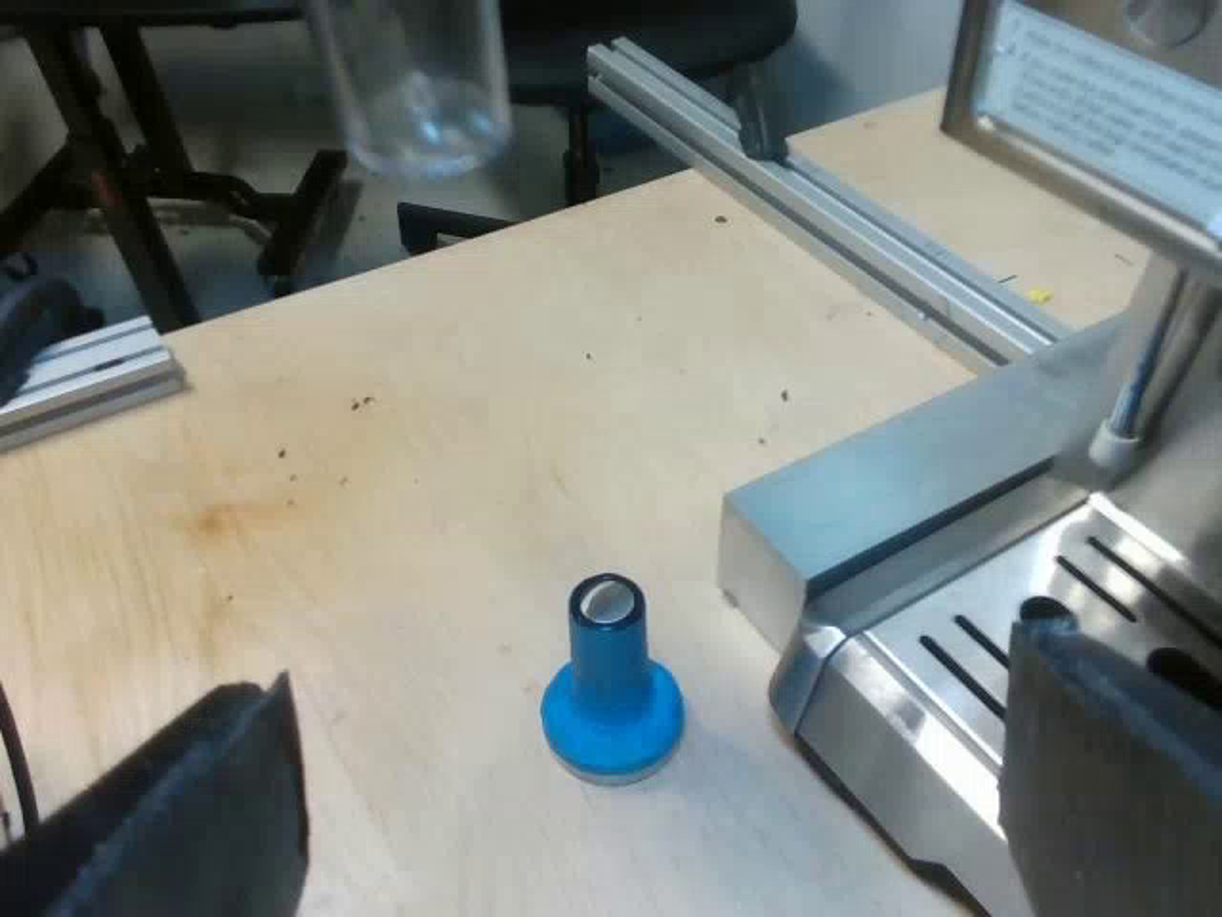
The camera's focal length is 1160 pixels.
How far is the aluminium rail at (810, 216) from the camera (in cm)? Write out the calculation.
Real size ≈ 3.9 cm
Edge pixels: (794, 241), (837, 180)
Apparent size = √((837 − 794)² + (241 − 180)²) = 75 px
Distance from the camera = focal length × real size ÷ apparent size = 1160 × 3.9 ÷ 75 = 60.3 cm
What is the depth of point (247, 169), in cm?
212.3
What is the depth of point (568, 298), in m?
0.610
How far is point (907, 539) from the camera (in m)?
0.421
